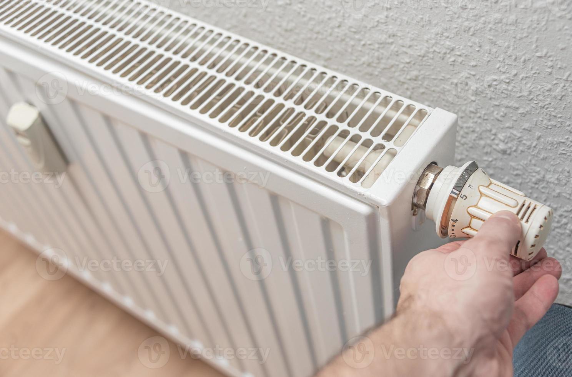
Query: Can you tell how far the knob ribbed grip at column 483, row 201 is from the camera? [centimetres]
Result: around 54.9 centimetres
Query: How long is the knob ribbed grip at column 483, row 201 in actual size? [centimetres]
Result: around 8.0 centimetres
